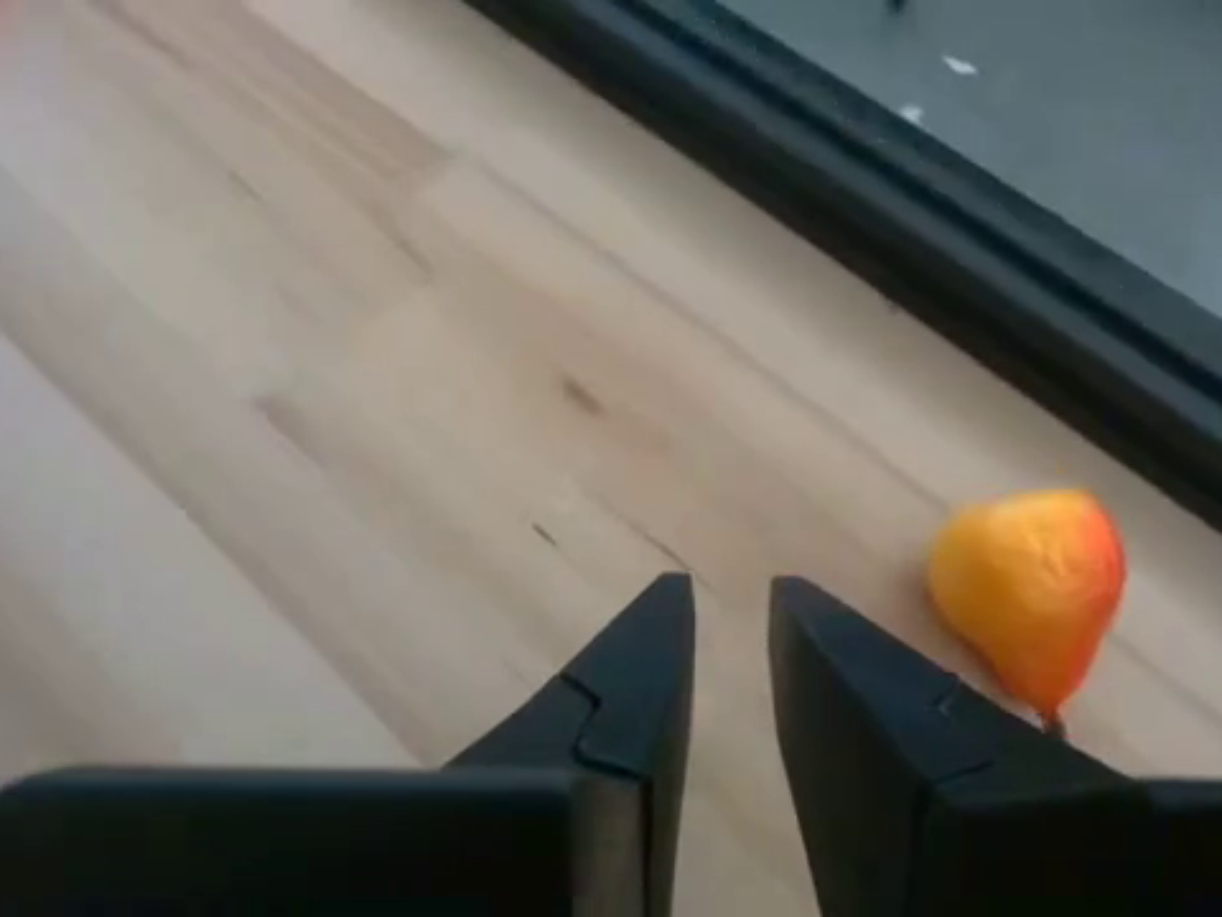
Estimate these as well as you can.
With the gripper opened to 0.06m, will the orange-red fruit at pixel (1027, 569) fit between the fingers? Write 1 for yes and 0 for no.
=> 1
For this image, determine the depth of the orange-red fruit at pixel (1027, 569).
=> 5.2in
